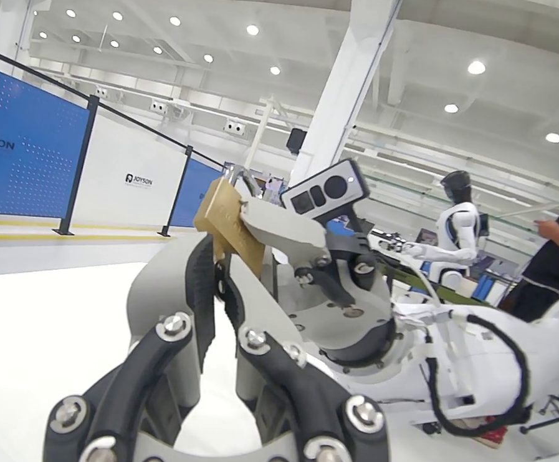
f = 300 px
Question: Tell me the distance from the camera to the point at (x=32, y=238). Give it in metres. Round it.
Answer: 1.9 m

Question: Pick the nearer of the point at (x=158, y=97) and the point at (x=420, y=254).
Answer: The point at (x=420, y=254)

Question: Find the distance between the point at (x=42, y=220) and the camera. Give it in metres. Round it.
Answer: 2.1 m

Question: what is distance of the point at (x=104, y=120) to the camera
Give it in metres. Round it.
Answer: 2.4 m

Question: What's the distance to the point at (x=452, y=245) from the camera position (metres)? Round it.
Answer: 2.4 m

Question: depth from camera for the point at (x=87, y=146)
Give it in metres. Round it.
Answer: 2.3 m

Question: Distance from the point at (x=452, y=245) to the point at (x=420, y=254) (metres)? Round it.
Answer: 0.3 m

